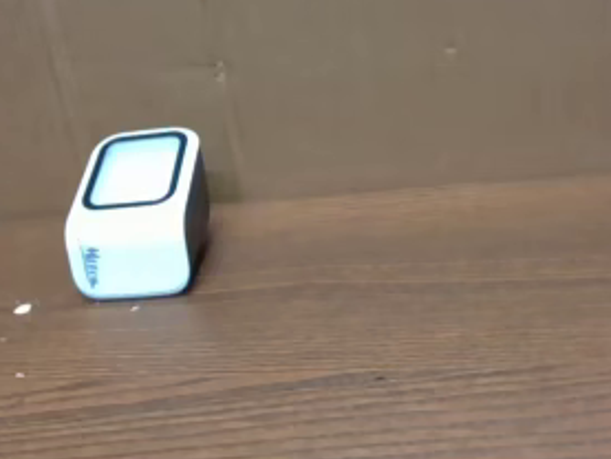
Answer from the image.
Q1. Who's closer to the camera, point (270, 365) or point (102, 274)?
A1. point (270, 365)

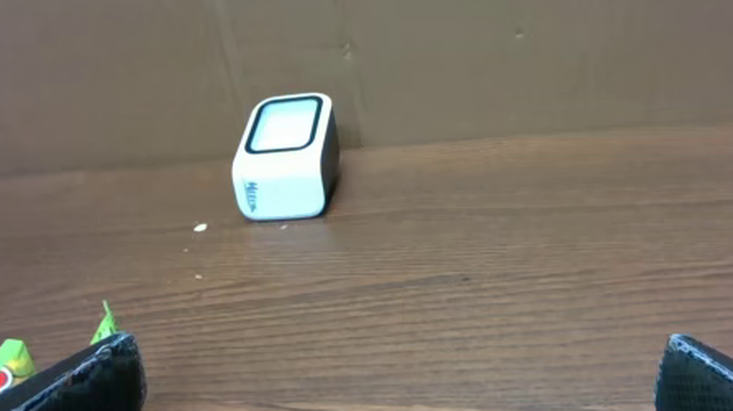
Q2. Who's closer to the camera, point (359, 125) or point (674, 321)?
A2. point (674, 321)

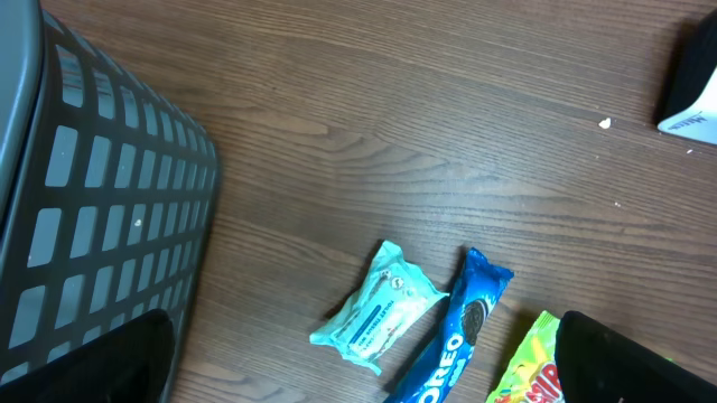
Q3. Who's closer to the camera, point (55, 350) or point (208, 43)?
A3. point (55, 350)

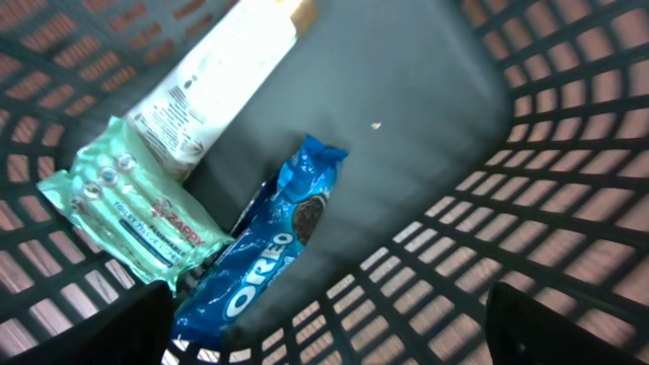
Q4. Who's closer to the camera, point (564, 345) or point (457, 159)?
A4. point (564, 345)

